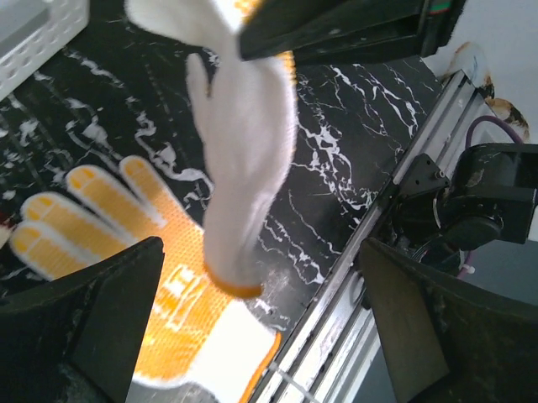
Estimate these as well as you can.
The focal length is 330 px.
By how much should the gripper move forward to bring its tips level with the yellow-dotted white glove located at 204,340 in mm? Format: JSON Answer: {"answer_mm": 7}
Is the yellow-dotted white glove located at 204,340 left or right of the robot hand? Format: JSON Answer: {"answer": "left"}
